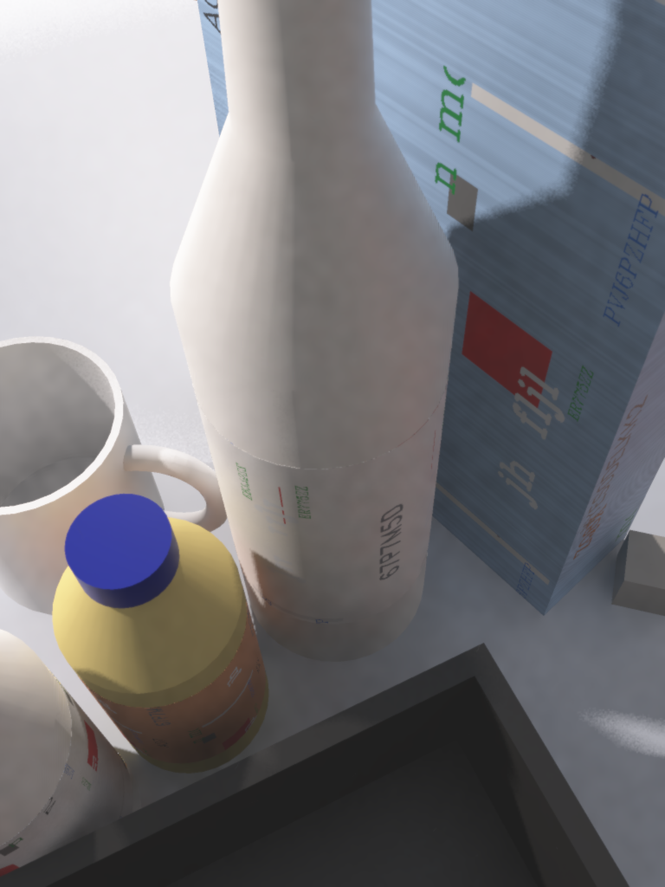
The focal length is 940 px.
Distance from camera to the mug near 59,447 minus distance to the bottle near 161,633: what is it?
15.3 cm
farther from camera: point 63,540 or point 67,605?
point 63,540
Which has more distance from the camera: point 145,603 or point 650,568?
point 650,568
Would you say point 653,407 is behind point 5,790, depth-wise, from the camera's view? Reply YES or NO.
YES
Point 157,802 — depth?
28.2 cm
